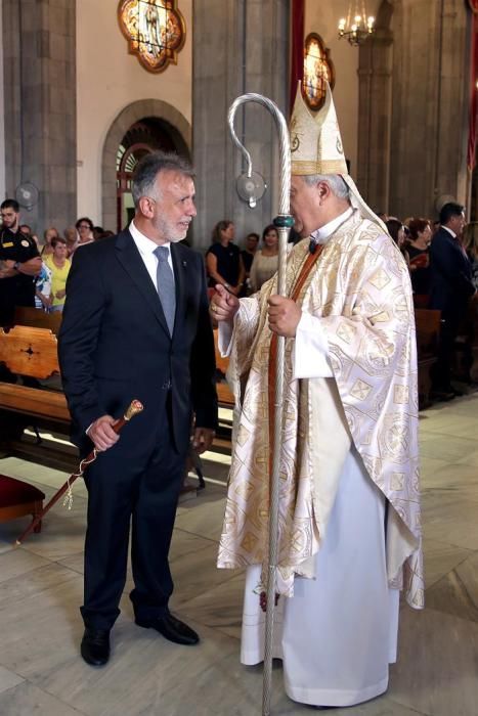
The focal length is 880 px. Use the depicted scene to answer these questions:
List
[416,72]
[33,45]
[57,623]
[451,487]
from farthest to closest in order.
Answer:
[416,72]
[33,45]
[451,487]
[57,623]

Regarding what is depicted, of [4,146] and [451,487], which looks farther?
[4,146]

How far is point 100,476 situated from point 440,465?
3.33m

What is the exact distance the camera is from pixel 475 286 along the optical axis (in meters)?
8.94

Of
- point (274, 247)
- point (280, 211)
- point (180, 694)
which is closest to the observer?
point (280, 211)

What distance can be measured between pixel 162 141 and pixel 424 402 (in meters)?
9.57

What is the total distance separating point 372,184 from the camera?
19.3 metres

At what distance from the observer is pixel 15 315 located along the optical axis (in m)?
7.14

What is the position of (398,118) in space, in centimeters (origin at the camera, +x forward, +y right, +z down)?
(1551, 281, -422)

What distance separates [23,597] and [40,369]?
1.92 meters

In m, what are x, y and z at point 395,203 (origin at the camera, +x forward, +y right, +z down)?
(15.68, 2.78, -2.76)

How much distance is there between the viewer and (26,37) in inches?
503

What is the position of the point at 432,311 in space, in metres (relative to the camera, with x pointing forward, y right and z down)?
(7.77, 1.70, -0.41)

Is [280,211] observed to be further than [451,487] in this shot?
No

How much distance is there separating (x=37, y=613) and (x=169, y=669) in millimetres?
716

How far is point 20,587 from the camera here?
3697 mm

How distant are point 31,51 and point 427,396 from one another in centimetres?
831

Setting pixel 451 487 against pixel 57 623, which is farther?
pixel 451 487

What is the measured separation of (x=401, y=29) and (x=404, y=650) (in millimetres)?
14093

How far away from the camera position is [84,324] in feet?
9.36

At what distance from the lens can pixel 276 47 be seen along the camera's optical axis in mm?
9664

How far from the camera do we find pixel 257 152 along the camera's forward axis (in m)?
9.65

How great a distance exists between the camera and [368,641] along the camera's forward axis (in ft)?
9.11
